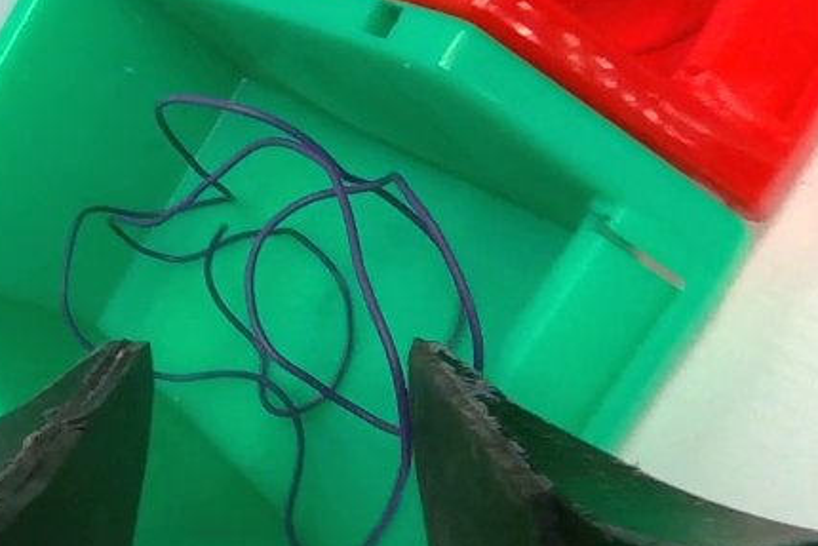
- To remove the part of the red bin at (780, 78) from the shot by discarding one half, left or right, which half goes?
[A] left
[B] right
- B
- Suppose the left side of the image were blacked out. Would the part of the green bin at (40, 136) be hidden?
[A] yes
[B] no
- A
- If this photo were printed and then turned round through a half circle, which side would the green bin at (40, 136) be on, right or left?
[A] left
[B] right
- B
